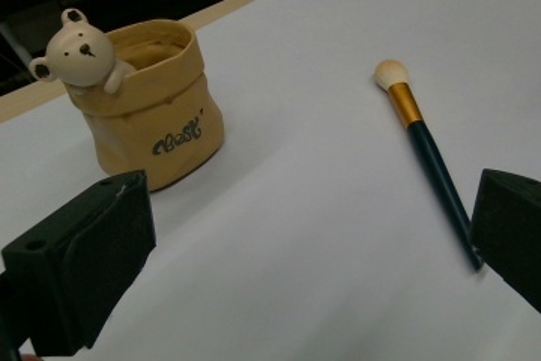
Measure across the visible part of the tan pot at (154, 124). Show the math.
True span ≈ 10.1 cm
Edges: (120, 29), (171, 183)
Span in the image = √((171 − 120)² + (183 − 29)²) = 162 px
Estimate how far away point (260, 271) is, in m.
0.168
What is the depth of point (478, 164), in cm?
20.4
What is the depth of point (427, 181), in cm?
19.9
